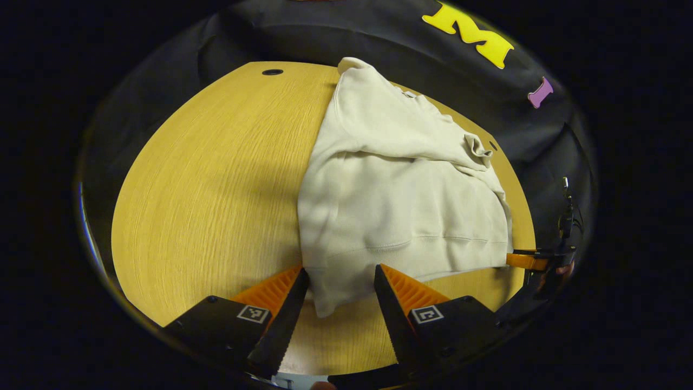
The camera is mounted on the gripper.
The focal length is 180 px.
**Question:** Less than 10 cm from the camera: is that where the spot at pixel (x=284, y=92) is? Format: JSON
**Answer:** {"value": false}

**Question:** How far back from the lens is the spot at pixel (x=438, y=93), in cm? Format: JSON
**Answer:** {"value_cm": 42.6}

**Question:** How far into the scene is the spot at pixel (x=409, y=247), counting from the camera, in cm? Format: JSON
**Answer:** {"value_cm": 14.9}

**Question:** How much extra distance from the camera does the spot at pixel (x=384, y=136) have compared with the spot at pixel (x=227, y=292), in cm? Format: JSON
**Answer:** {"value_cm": 9.3}

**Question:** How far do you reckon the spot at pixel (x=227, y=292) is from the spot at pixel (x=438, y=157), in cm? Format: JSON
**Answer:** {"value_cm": 29.7}

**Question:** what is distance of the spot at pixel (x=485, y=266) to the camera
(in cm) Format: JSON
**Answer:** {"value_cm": 16.9}

